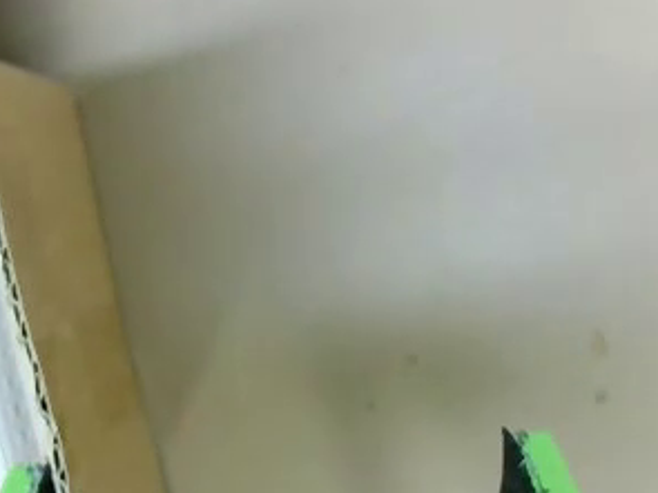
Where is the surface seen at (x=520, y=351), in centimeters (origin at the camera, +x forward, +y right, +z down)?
(32.8, 8.0, 4.3)

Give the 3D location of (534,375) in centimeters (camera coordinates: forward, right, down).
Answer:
(32.8, 8.6, 5.3)

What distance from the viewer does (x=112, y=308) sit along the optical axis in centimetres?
33.4

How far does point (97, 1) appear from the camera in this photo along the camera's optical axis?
1.100 ft

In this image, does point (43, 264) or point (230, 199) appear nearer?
point (43, 264)

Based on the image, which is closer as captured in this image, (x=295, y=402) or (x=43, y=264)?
(x=43, y=264)

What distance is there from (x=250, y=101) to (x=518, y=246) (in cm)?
12.5

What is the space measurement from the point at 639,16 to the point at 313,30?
0.137 m

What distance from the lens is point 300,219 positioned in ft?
1.092

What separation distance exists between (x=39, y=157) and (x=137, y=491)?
140mm

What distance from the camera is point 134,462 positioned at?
0.320m

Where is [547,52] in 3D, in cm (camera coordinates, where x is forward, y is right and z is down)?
(32.1, 9.0, -8.0)

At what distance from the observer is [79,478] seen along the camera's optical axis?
0.868ft

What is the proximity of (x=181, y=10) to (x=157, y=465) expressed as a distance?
0.650ft

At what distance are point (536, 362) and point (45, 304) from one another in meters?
0.195

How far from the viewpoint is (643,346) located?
32.4 cm

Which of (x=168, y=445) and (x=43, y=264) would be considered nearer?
(x=43, y=264)

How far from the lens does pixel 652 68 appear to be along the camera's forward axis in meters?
0.317

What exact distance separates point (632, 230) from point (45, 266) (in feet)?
0.756

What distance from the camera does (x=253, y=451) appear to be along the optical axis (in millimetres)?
340

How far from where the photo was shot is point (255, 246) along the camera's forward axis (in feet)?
1.099
